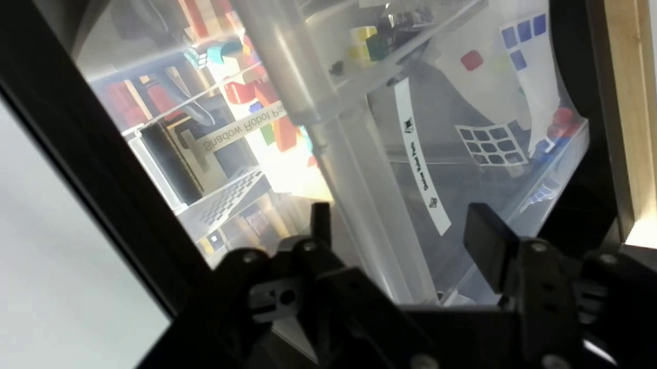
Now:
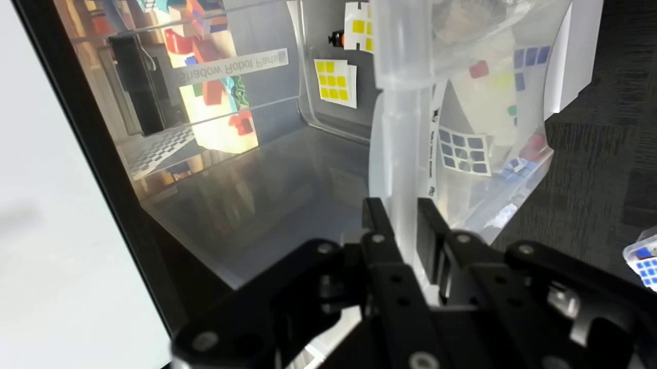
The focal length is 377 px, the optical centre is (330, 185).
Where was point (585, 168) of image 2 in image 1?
out of view
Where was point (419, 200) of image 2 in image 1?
moved
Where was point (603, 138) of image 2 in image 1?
out of view
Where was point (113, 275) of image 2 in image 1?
out of view
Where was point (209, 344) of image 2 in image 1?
on the gripper
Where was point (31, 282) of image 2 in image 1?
out of view
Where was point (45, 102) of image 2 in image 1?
[110, 282]
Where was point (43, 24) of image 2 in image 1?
[75, 135]
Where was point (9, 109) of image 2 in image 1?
[44, 324]
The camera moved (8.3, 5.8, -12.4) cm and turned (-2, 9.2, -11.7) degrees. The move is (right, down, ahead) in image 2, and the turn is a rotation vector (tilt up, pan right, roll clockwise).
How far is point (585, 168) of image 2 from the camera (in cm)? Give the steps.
In image 1: out of view, so can't triangulate
Estimated depth ≈ 124.2 cm
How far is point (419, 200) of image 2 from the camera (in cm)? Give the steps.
In image 1: it moved, so can't triangulate
Estimated depth ≈ 16.5 cm
